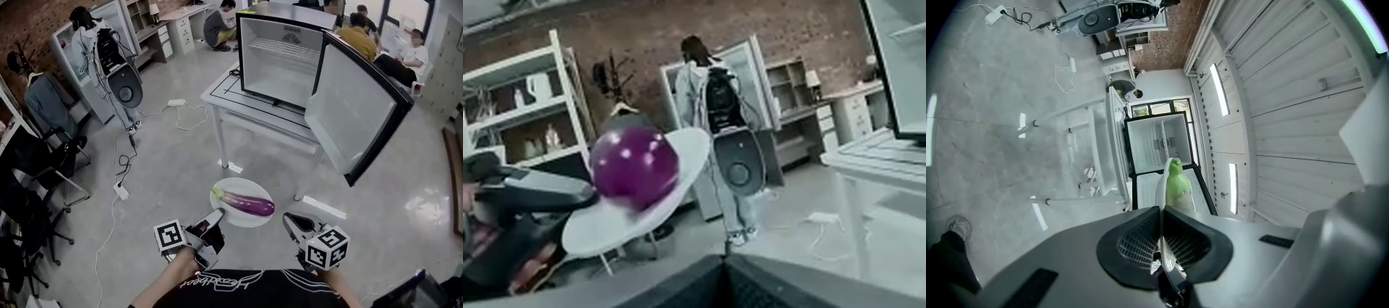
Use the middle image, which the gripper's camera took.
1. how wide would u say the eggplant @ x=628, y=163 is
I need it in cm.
~4.7 cm
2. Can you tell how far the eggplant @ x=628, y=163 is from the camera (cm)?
~13.6 cm
